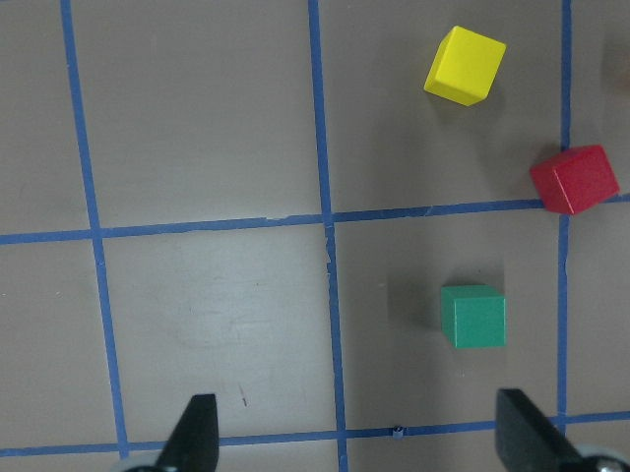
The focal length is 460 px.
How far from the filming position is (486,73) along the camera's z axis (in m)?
0.400

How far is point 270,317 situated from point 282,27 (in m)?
0.291

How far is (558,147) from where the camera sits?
458 millimetres

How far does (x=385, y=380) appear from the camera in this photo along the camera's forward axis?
491 millimetres

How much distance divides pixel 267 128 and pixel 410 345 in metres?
0.271

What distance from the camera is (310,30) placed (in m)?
0.443

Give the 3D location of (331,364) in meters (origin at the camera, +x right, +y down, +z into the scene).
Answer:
(0.015, 0.136, 0.489)

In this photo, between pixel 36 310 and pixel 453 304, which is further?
pixel 36 310

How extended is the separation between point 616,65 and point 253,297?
1.415ft

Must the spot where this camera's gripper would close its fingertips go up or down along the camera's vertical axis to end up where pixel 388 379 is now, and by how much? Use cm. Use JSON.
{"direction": "down", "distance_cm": 9.5}

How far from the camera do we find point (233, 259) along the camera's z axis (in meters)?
0.474

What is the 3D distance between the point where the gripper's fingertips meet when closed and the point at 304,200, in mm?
321

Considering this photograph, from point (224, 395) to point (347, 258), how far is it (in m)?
0.201

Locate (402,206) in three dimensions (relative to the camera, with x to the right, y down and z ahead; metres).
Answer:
(0.086, -0.033, 0.466)

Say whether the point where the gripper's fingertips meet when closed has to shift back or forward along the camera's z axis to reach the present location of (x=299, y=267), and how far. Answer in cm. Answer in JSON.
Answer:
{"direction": "forward", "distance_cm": 31.5}

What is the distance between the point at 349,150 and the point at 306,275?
0.445 ft

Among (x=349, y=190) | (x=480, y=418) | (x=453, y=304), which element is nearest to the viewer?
(x=453, y=304)

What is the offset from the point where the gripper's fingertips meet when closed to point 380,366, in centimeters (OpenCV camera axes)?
(5.5, 8.0, 32.9)

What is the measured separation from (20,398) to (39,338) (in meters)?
0.074

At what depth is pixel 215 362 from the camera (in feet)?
1.605

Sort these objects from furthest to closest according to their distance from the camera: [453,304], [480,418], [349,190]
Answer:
1. [480,418]
2. [349,190]
3. [453,304]

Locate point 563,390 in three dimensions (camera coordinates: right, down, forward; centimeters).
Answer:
(26.6, 16.6, 49.2)

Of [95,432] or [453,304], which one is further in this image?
[95,432]

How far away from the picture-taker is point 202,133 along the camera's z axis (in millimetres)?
456

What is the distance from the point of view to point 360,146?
1.502ft

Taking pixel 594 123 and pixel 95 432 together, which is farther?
pixel 95 432

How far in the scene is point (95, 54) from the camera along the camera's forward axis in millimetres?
445
